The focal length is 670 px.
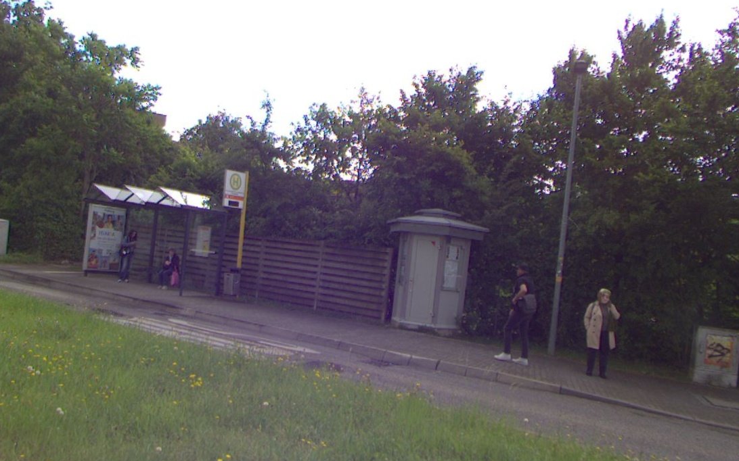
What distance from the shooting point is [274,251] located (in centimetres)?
1845

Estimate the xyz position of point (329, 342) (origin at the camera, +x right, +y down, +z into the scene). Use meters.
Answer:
(-0.77, 2.06, 12.65)

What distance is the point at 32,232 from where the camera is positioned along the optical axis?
23552 millimetres

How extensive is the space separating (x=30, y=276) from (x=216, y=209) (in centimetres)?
576

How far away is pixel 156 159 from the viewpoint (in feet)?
91.6

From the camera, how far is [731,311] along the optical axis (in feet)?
60.1

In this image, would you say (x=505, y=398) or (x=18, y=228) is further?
(x=18, y=228)

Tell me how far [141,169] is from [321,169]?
10.8m

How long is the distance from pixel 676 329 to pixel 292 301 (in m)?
9.35

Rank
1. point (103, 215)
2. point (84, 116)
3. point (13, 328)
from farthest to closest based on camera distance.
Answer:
point (84, 116)
point (103, 215)
point (13, 328)

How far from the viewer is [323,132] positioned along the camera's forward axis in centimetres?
2001

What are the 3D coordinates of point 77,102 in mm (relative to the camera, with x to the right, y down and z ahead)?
(-10918, -4623, 24203)

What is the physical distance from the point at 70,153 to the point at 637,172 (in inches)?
721

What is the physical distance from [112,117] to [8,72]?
9.82 metres

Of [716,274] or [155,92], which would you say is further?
[155,92]

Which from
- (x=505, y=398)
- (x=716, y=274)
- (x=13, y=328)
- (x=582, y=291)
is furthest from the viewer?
(x=582, y=291)

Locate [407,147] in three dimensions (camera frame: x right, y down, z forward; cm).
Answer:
(93, -204, 1733)

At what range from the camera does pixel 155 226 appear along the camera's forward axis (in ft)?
66.2

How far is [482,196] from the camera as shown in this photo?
1659cm

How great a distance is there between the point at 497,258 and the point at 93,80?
15.5 meters

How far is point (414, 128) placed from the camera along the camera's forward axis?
18134 millimetres

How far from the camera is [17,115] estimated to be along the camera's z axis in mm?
30053
